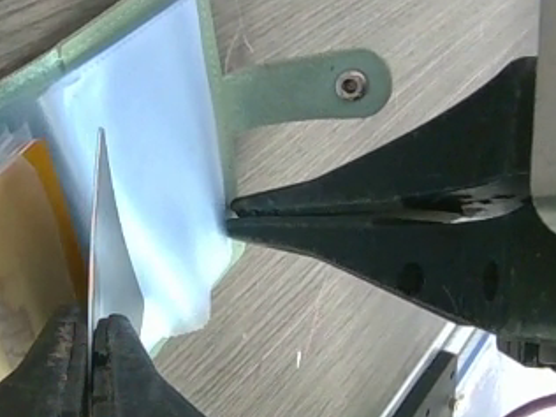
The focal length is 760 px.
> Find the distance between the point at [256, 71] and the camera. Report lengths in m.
I'd estimate 0.243 meters.
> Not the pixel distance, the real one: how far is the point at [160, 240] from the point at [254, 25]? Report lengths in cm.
Somewhere around 8.1 centimeters.
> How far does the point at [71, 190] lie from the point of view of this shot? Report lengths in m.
0.168 meters or so.
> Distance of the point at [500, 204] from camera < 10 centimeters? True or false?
False.
